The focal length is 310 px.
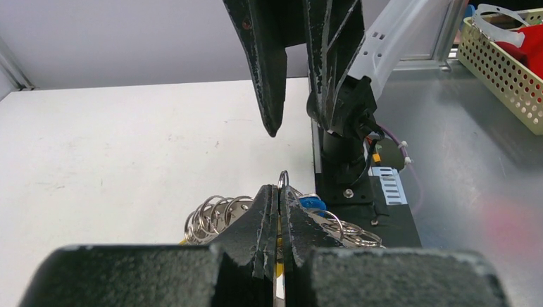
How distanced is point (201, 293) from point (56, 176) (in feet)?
1.950

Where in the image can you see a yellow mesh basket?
[523,67]

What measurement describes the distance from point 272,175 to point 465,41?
19.34 inches

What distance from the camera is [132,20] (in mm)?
652

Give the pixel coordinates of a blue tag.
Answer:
(310, 203)

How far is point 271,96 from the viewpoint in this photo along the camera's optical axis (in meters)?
0.158

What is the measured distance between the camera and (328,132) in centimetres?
43.3

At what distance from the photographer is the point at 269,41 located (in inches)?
6.12

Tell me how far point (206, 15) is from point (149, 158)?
12.73 inches

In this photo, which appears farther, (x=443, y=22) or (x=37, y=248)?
(x=443, y=22)

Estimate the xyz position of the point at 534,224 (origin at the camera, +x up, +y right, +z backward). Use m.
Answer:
(-0.094, 0.346, -0.383)

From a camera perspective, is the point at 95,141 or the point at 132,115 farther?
the point at 132,115

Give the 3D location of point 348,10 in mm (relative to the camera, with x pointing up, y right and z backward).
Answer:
(80, 44, -170)

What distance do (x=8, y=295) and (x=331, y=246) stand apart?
483 millimetres

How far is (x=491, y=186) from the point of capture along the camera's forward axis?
431mm

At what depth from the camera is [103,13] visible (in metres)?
0.647

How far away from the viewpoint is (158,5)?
2.068 ft

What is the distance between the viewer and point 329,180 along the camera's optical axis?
451mm

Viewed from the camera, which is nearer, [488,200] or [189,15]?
[488,200]
